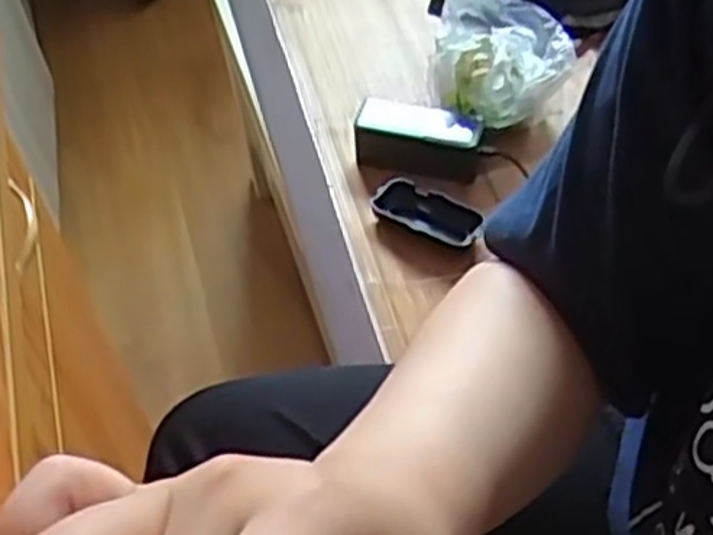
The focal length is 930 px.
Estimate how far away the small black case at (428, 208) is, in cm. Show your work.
Edges: (375, 192), (479, 235)
True size ≈ 11.2 cm
Size in pixels = √((479 − 375)² + (235 − 192)²) = 113 px
Depth = focal length × true size ÷ size in pixels = 930 × 11.2 ÷ 113 = 92.2 cm
